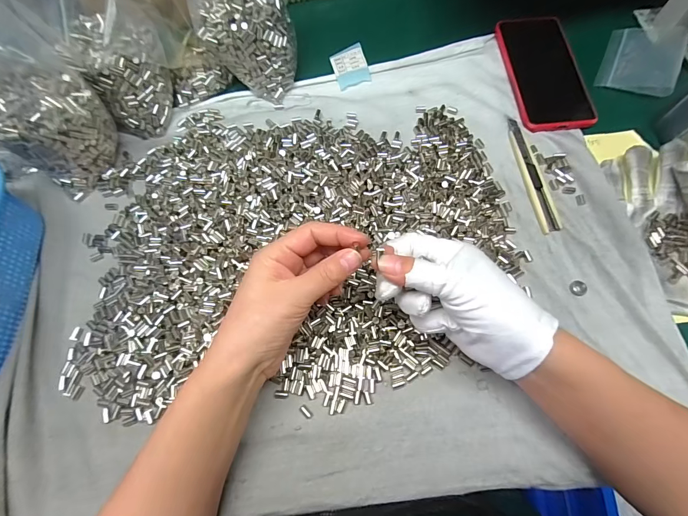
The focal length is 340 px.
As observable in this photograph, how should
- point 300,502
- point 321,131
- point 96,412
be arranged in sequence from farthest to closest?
point 321,131
point 96,412
point 300,502

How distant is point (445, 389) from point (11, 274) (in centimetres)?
38.6

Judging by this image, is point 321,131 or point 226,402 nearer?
point 226,402

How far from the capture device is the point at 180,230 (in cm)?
31.8

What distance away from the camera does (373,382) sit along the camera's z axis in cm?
28.6

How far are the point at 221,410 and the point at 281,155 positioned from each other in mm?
248

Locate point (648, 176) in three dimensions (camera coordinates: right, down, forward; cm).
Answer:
(29.7, -8.0, 33.3)

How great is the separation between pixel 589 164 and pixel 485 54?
0.18m

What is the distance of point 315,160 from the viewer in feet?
1.15

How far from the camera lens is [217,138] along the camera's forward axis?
14.67 inches

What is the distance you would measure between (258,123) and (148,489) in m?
0.34

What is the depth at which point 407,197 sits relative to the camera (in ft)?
1.08

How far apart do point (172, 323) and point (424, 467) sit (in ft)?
0.78

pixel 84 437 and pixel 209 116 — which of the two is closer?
pixel 84 437

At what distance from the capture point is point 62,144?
309 mm

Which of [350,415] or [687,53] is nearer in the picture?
[350,415]

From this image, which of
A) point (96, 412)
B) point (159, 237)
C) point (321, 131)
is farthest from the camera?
point (321, 131)

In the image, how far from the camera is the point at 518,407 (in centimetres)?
27.4

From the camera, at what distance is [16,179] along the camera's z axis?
35.9 centimetres

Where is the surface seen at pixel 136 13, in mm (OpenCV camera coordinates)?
(-202, -238, 331)

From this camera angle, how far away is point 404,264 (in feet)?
0.75

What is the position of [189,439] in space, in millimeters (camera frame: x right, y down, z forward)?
(-97, 114, 214)

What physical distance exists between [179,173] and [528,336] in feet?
1.12
